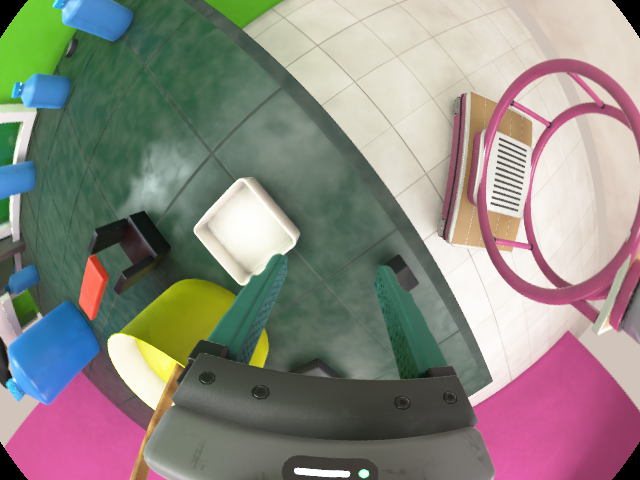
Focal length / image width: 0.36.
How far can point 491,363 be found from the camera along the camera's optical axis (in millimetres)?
1491

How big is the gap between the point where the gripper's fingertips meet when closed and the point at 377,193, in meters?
0.199

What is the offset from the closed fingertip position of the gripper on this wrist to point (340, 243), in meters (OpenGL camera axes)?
(0.023, 0.017, -0.186)

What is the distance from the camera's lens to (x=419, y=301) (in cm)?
37.8

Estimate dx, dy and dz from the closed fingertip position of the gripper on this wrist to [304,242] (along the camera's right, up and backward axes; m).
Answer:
(-0.033, 0.018, -0.189)

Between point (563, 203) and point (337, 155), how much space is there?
78.24 inches

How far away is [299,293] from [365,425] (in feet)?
1.150

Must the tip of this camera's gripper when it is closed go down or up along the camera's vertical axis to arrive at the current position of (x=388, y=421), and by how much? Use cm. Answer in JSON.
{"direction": "down", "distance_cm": 2.2}

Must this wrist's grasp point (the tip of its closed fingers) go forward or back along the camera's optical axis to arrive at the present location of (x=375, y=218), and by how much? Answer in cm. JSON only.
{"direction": "forward", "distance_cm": 17.1}

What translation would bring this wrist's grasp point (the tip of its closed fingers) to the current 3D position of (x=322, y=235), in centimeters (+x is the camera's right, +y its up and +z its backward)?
(-0.5, 2.9, -18.4)

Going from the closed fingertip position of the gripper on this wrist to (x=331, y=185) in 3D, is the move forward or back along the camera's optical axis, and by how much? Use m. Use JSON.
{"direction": "forward", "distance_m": 0.160}

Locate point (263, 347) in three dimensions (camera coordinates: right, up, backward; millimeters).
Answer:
(-106, -201, -386)

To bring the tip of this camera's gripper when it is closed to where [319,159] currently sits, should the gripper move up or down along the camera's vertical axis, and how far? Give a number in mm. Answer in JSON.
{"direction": "up", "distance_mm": 139}

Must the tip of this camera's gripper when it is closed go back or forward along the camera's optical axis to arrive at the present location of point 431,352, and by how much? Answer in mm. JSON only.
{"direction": "back", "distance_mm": 89}

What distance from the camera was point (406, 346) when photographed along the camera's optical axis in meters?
0.086

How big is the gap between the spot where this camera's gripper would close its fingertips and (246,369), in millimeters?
117

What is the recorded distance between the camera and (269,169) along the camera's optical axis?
0.324 metres

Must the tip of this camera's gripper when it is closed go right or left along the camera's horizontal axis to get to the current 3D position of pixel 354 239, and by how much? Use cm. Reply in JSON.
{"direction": "right", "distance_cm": 4.5}

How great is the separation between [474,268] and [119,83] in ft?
5.851

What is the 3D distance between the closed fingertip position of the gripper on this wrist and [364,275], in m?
0.214
